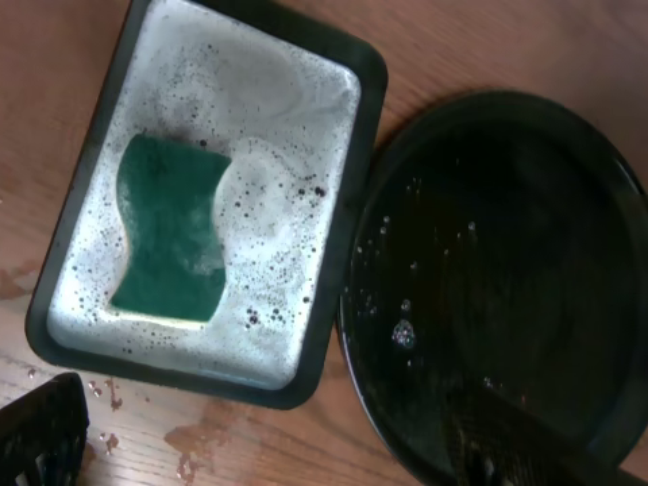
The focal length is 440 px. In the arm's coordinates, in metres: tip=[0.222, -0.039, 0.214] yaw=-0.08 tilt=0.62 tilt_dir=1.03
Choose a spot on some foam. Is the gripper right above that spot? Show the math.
Foam: pixel (262, 123)
Going straight down, the gripper lands at: (170, 321)
Error right in the picture: about 0.065 m
Error up in the picture: about 0.144 m
Picture right, in the arm's axes = (cos(yaw), sin(yaw)) = (cos(-0.08), sin(-0.08)) = (0.997, -0.080)
Picture up, in the arm's axes = (-sin(yaw), cos(yaw)) = (0.080, 0.997)
Move = error right * picture right + error up * picture up = 0.065 * (0.997, -0.080) + 0.144 * (0.080, 0.997) = (0.076, 0.138) m
New position = tip + move = (0.222, -0.039) + (0.076, 0.138) = (0.298, 0.099) m
Distance to move = sqrt(0.076^2 + 0.138^2) = 0.158 m
Lined up (within 0.02 m)? 0.158 >= 0.02, so no
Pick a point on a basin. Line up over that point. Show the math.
Basin: pixel (350, 203)
Going straight down, the gripper lands at: (170, 321)
Error right in the picture: about 0.136 m
Error up in the picture: about 0.088 m
Picture right, in the arm's axes = (cos(yaw), sin(yaw)) = (cos(-0.08), sin(-0.08)) = (0.997, -0.080)
Picture up, in the arm's axes = (-sin(yaw), cos(yaw)) = (0.080, 0.997)
Move = error right * picture right + error up * picture up = 0.136 * (0.997, -0.080) + 0.088 * (0.080, 0.997) = (0.143, 0.077) m
New position = tip + move = (0.222, -0.039) + (0.143, 0.077) = (0.365, 0.038) m
Distance to move = sqrt(0.143^2 + 0.077^2) = 0.162 m
Lined up before the move (within 0.02 m)? 0.162 >= 0.02, so no
